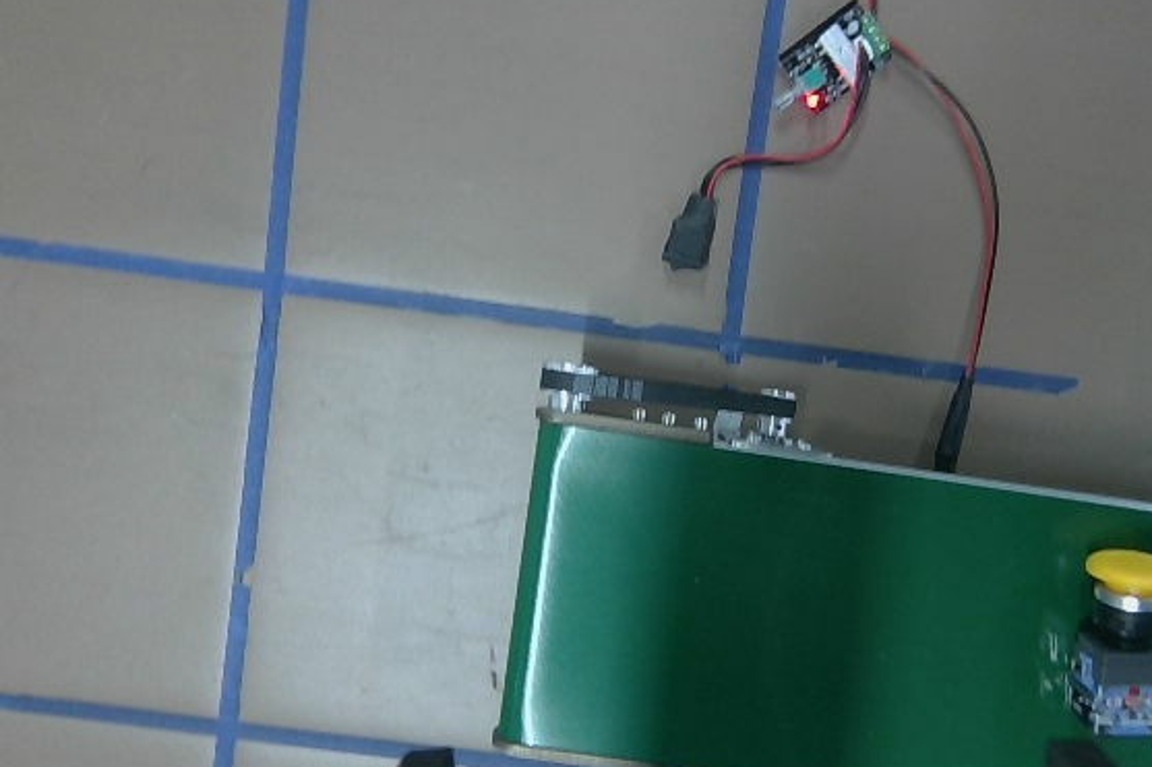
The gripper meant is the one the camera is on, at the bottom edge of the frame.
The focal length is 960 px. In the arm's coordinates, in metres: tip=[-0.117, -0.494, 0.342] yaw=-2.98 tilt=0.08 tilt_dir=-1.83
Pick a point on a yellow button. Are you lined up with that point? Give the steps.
Yellow button: at (1132, 573)
Where the gripper would land: (679, 526)
Error right in the picture ~ 0.201 m
Error up in the picture ~ -0.024 m
Picture right, in the arm's axes = (cos(yaw), sin(yaw)) = (cos(-2.98), sin(-2.98)) = (-0.987, -0.161)
Picture up, in the arm's axes = (-sin(yaw), cos(yaw)) = (0.161, -0.987)
Move = error right * picture right + error up * picture up = 0.201 * (-0.987, -0.161) + (-0.024) * (0.161, -0.987) = (-0.202, -0.009) m
Goal = tip + move = (-0.117, -0.494) + (-0.202, -0.009) = (-0.319, -0.503) m
Length of the move = sqrt((-0.202)**2 + (-0.009)**2) = 0.202 m
Lined up (within 0.02 m)? 0.202 >= 0.02, so no
